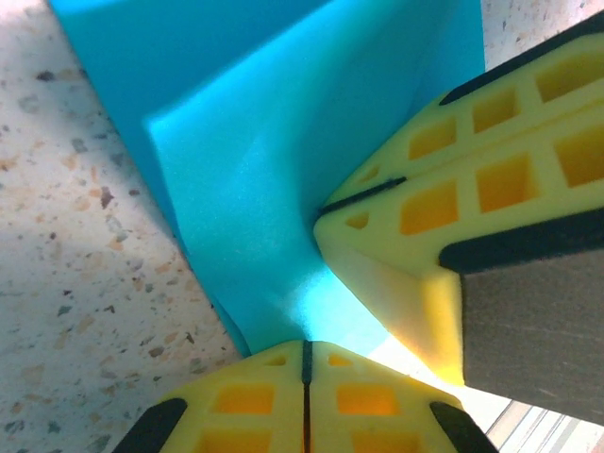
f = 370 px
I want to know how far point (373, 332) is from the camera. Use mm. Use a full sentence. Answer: Looking through the camera, point (373, 332) is about 106 mm away.
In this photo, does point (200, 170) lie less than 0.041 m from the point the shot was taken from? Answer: No
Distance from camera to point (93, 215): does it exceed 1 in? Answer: Yes
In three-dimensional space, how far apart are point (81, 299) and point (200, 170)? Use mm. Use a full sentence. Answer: The straight-line distance between point (81, 299) and point (200, 170) is 30 mm.
